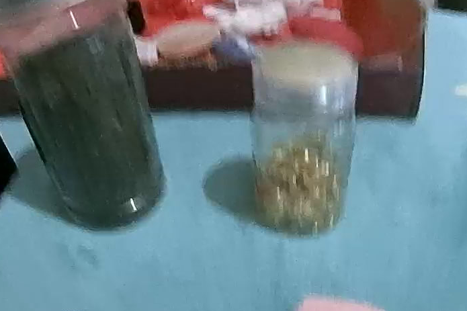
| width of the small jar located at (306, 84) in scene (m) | 0.040 |
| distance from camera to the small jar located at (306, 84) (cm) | 13.7 |
